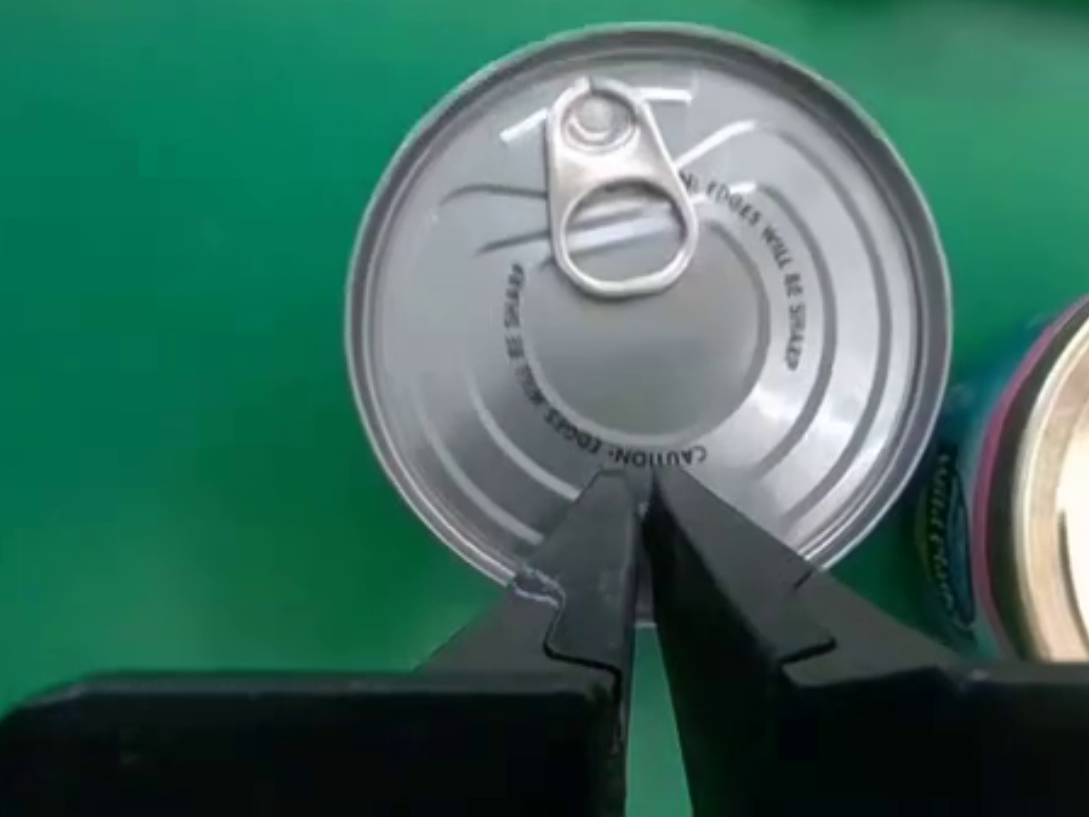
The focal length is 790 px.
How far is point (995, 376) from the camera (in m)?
0.12
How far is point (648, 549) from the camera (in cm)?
9.7
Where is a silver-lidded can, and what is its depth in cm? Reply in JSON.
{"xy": [651, 287], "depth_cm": 11.2}
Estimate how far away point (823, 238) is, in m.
0.12
